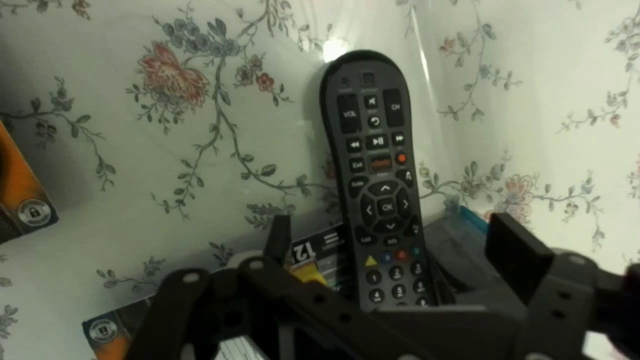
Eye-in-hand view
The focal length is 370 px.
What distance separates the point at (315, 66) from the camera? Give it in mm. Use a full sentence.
The camera sees the point at (315, 66) at a depth of 218 mm.

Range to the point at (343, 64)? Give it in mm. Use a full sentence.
The point at (343, 64) lies at roughly 199 mm from the camera.

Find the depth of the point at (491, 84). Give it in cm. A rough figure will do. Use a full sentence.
The camera sees the point at (491, 84) at a depth of 24 cm.

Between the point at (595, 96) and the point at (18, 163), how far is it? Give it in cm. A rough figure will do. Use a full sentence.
The 3D distance between the point at (18, 163) and the point at (595, 96) comes to 35 cm.

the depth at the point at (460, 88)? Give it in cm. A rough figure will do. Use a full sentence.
The point at (460, 88) has a depth from the camera of 23 cm.

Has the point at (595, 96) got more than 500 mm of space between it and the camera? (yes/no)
No.

